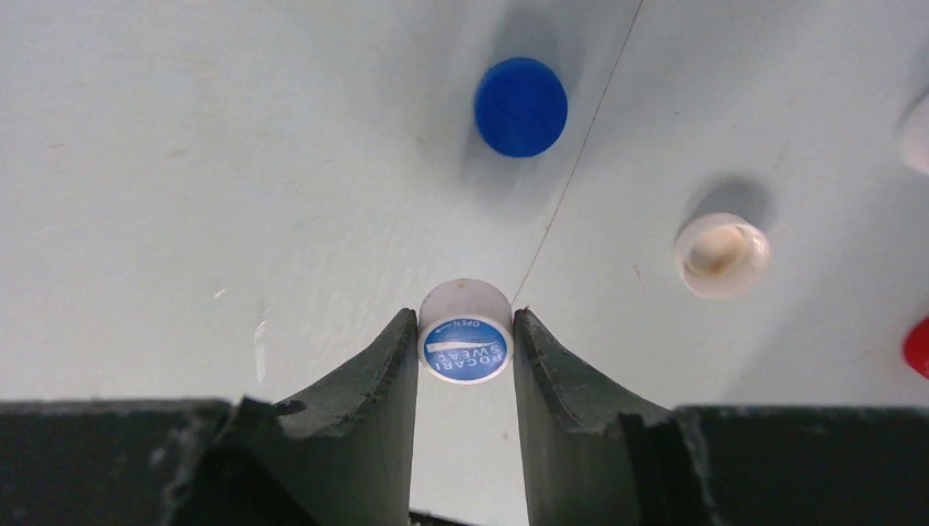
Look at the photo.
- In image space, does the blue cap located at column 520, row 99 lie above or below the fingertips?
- above
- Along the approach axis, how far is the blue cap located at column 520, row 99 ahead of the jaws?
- about 5.1 cm
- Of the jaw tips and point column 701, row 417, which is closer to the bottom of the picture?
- point column 701, row 417
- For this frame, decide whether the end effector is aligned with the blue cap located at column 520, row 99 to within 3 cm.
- no
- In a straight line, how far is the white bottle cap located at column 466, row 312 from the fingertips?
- about 1.7 cm
